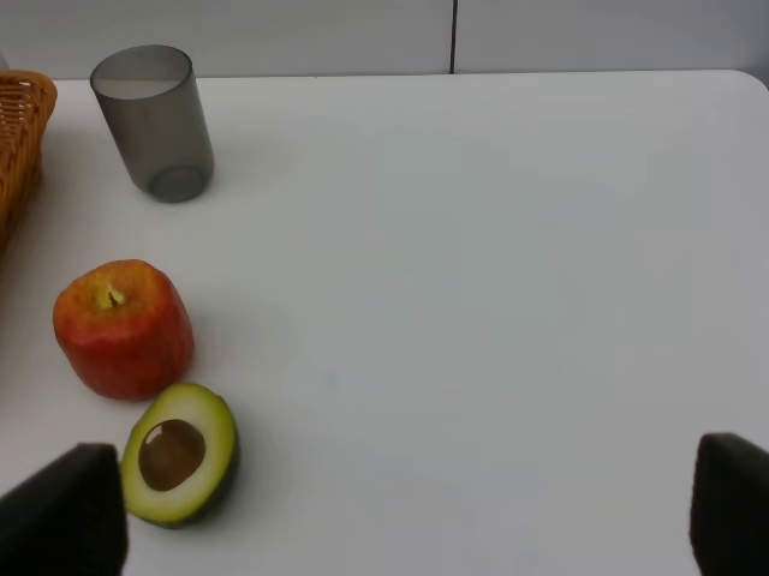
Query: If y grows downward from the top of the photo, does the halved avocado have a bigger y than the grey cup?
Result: Yes
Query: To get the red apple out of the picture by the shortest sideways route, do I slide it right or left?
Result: Left
